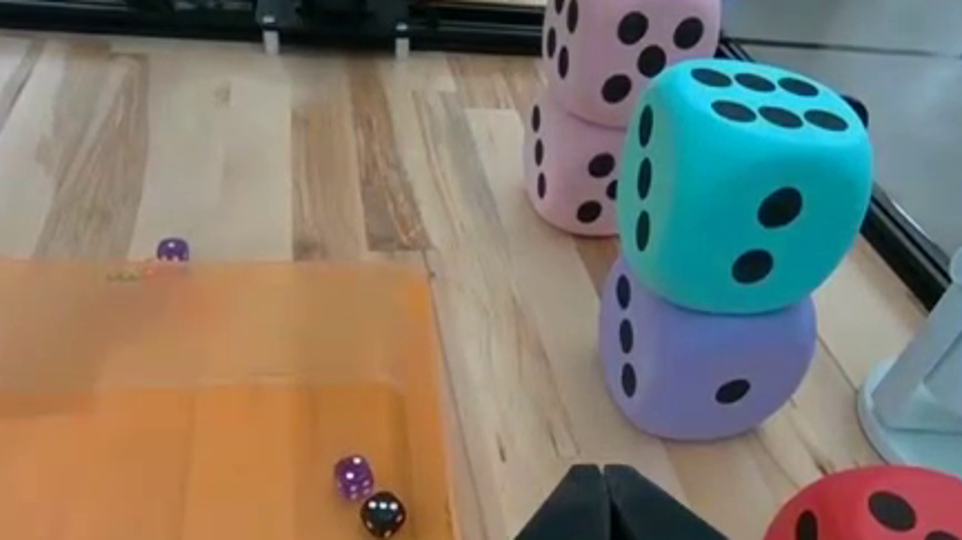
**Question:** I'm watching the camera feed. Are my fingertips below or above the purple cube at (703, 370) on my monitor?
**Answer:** The fingertips appear below the purple cube at (703, 370) in the frame.

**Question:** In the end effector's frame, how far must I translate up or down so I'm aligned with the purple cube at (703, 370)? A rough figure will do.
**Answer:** It's 6 cm down in the gripper's frame.

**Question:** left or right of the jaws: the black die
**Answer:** Going by the photo, left.

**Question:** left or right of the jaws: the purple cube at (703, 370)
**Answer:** Going by the photo, right.

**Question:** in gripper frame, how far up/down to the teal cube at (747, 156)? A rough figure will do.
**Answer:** In gripper coordinates, the vertical correction needed to align with the teal cube at (747, 156) is 4 cm up.

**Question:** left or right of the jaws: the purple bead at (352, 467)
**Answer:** Going by the photo, left.

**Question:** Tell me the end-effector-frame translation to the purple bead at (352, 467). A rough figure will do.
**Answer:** Go 9 cm left, 9 cm down and 18 cm forward.

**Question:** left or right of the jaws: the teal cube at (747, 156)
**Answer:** Going by the photo, right.

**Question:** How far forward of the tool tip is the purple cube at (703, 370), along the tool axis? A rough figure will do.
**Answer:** Roughly 21 cm ahead of the tips.

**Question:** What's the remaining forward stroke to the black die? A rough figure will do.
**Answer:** Around 16 cm forward.

